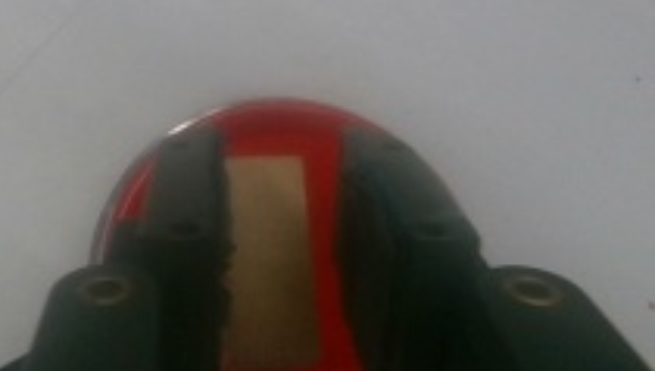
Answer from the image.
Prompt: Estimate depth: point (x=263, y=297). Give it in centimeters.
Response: 9 cm

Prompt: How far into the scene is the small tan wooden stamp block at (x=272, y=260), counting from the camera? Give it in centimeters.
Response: 9 cm

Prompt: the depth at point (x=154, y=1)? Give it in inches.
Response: 7 in

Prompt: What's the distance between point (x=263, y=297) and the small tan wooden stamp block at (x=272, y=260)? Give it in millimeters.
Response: 5 mm

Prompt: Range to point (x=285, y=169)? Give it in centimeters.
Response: 10 cm

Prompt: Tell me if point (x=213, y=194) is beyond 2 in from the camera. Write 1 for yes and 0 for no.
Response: 1

